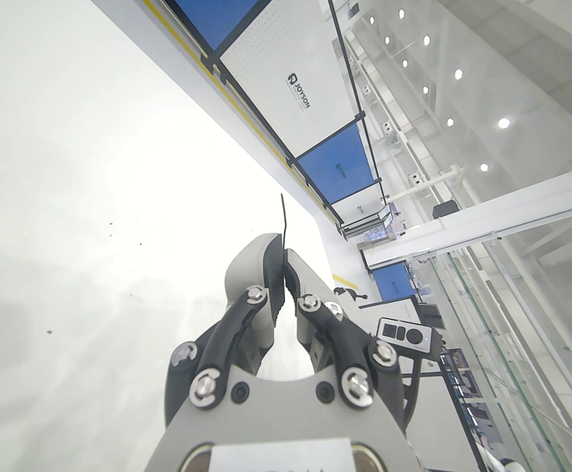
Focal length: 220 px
Can you tell me which is farther away, the spot at (90, 193) or the spot at (488, 422)?
A) the spot at (90, 193) B) the spot at (488, 422)
B) the spot at (488, 422)
Estimate the camera's range to the spot at (321, 82).
A) 1.86m B) 0.89m
A) 1.86m
Given the spot at (350, 28) and the spot at (296, 222), return the one closer to the camera.
A) the spot at (350, 28) B) the spot at (296, 222)
B) the spot at (296, 222)
What's the camera depth reading for the spot at (167, 309)?
A) 0.06m B) 0.11m C) 0.36m D) 0.20m
D) 0.20m
Compute the depth of the spot at (405, 207) in camera coordinates.
A) 2.46m B) 4.81m C) 0.64m D) 1.26m
B) 4.81m
